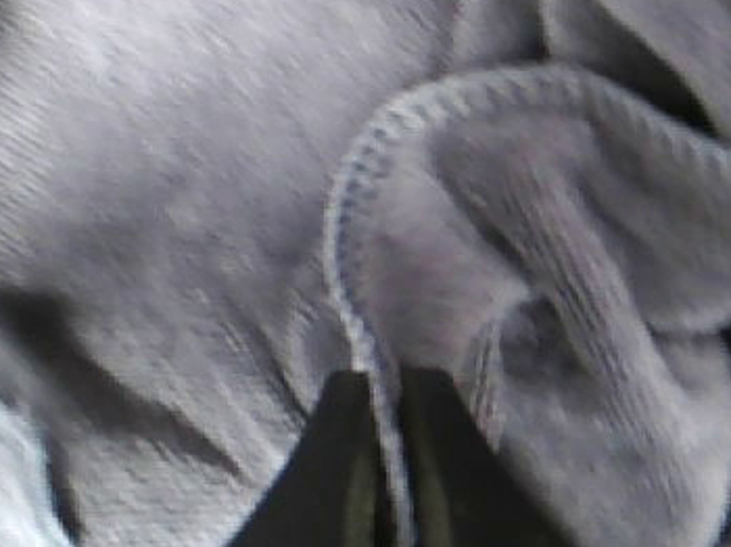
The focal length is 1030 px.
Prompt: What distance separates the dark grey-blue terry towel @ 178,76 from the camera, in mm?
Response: roughly 146 millimeters

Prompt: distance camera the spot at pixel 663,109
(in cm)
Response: roughly 12.8 centimeters

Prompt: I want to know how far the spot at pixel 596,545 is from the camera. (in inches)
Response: roughly 6.1 inches

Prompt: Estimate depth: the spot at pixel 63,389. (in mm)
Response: roughly 155 millimeters

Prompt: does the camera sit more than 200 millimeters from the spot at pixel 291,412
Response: no

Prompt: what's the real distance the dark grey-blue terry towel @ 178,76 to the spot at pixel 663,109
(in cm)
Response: roughly 6.7 centimeters

